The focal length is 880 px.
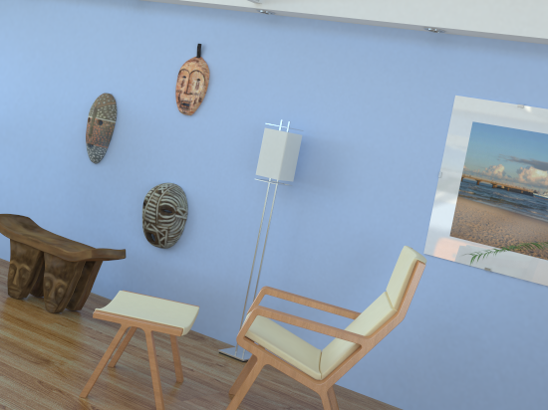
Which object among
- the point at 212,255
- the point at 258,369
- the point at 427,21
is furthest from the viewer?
the point at 212,255

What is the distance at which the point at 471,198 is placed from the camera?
16.5 ft

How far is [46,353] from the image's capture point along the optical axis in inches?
193

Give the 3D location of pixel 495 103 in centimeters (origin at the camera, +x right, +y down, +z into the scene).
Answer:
(125, -57, 497)

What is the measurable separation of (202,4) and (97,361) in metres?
2.52

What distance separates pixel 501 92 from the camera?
4966mm

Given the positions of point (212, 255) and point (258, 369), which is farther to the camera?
point (212, 255)

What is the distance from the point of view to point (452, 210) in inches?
201

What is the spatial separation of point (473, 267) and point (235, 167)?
5.76 feet

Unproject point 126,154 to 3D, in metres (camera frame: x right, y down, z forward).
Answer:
(-1.09, -0.37, 6.47)

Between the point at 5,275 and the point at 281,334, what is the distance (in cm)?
278

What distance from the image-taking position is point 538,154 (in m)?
4.84

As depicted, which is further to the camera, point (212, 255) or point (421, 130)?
point (212, 255)

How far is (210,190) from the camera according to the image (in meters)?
6.04

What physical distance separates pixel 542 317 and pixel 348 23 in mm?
2112

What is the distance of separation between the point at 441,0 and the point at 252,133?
1581 millimetres

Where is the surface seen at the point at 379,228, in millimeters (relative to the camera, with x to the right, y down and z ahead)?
(631, 138, 5348)

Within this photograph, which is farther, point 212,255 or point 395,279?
point 212,255

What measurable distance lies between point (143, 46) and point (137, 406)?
2.98 meters

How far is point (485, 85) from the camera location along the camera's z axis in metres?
5.02

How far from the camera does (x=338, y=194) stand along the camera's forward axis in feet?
18.1

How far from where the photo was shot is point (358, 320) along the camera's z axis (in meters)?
4.69

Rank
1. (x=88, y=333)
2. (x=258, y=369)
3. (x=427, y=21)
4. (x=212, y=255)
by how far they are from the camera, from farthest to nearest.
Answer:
1. (x=212, y=255)
2. (x=88, y=333)
3. (x=427, y=21)
4. (x=258, y=369)
